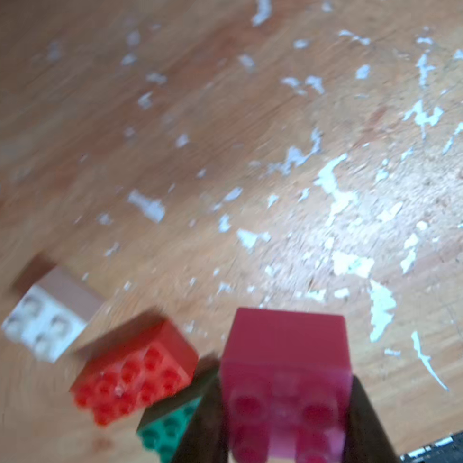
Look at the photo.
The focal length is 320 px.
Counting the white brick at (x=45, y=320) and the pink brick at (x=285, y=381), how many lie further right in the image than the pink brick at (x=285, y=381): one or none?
none

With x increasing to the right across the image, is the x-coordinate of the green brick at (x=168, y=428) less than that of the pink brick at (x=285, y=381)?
yes

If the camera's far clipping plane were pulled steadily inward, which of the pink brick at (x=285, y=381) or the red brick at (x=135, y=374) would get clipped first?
the red brick

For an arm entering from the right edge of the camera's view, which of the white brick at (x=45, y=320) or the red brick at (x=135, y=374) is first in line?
the red brick

